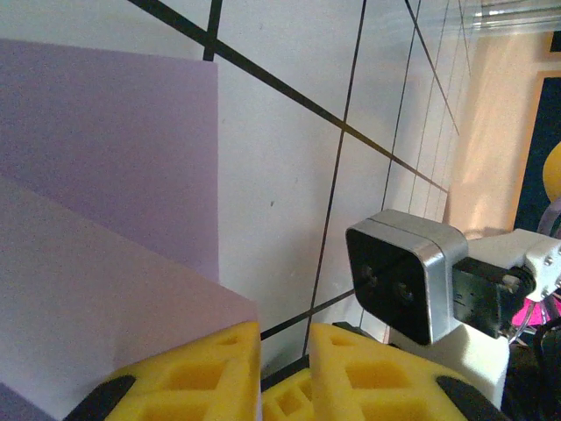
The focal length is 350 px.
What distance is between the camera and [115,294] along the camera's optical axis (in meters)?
0.07

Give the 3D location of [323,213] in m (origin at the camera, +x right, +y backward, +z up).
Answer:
(0.023, -0.178, 0.000)

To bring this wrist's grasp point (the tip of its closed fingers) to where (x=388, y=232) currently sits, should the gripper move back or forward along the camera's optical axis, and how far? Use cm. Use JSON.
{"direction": "forward", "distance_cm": 3.7}

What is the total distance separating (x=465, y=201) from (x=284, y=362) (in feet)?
1.97

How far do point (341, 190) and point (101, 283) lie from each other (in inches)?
5.70

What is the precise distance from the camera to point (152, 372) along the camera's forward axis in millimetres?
65

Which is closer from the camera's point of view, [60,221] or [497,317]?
[60,221]

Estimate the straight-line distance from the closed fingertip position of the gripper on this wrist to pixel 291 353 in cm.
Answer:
9.1

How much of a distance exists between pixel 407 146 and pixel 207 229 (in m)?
0.24

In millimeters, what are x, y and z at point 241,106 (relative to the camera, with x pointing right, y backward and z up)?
(-12, -111, 34)

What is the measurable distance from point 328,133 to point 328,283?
0.09 metres

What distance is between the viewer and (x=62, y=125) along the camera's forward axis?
0.222 feet

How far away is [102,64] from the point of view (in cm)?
7.2

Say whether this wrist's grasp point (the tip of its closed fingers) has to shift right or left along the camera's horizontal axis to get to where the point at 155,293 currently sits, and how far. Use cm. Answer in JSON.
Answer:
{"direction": "left", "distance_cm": 3.1}

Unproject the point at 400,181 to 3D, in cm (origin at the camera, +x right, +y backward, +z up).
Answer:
(10.6, -30.3, 2.7)

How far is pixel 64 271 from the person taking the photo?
6.5cm

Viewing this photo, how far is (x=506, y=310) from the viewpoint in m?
0.11

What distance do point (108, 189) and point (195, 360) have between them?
42 millimetres

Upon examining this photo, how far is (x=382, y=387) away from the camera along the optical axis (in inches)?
2.84

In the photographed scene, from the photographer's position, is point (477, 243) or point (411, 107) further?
point (411, 107)

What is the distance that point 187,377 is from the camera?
7.1 centimetres

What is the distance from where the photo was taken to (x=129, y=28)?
0.07m

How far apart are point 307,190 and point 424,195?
0.995 feet

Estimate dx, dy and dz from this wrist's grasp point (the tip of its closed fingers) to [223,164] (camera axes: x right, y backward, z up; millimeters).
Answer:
(-19, -15, 49)

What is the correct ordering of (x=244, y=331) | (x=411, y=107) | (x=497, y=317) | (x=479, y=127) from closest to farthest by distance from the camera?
(x=244, y=331) < (x=497, y=317) < (x=411, y=107) < (x=479, y=127)

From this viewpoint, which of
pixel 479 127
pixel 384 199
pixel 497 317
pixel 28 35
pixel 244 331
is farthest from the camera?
pixel 479 127

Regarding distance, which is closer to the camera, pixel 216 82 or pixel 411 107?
pixel 216 82
